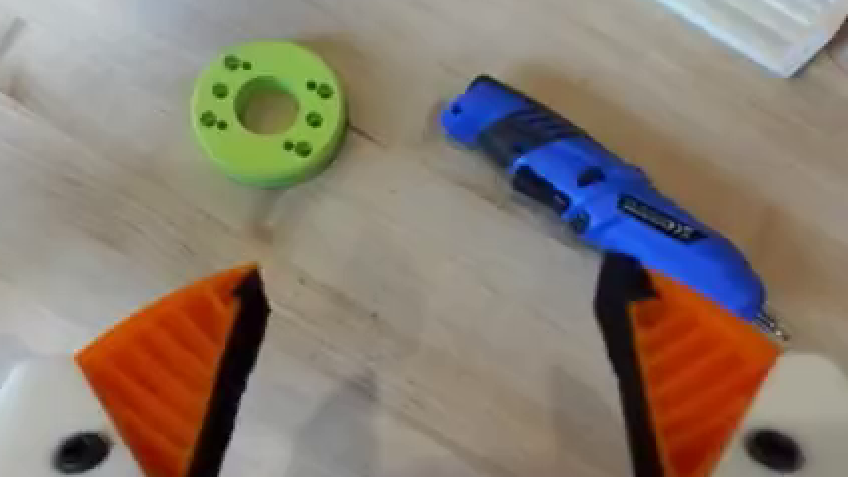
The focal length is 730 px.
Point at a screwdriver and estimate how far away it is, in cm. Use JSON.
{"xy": [611, 202], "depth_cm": 40.3}
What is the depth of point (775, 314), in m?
0.434
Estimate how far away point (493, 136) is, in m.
0.426
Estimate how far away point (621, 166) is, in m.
0.414
